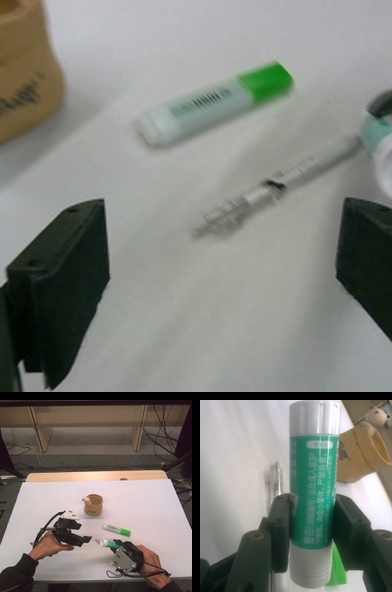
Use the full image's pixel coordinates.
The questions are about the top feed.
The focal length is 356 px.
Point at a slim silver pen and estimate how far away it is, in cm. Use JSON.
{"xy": [273, 187], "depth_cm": 22.0}
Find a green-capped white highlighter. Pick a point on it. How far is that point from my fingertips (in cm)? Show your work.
Where the fingertips would meet: at (225, 219), depth ≈ 11.4 cm
Green-capped white highlighter: at (216, 103), depth ≈ 23.8 cm
Ahead = object depth - fingertip depth = 23.8 - 11.4 = 12.4 cm
Right of the fingertips ≈ 0.4 cm
Down from the fingertips ≈ -7.0 cm
Straight-line distance = √(ahead² + right² + down²) = √(12.4² + 0.4² + (-7.0)²) = 14.2 cm
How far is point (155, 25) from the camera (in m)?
0.29
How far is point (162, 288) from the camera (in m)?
0.19
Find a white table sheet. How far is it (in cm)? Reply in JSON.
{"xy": [177, 311], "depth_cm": 18.6}
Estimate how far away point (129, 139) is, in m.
0.23
